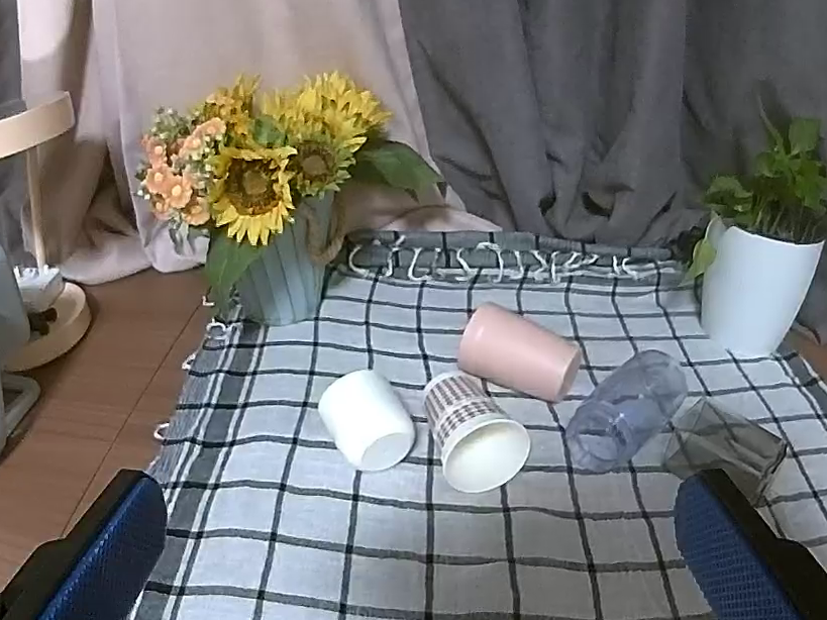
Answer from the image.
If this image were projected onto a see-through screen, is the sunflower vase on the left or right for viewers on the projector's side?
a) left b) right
a)
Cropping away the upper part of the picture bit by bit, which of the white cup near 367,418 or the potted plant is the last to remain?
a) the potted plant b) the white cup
b)
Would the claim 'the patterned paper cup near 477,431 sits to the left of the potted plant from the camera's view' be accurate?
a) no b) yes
b)
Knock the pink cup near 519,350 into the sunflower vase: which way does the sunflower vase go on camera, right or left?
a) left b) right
a)
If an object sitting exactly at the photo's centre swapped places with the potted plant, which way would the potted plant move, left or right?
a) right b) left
b)
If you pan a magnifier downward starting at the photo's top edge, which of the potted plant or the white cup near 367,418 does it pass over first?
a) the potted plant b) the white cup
a)
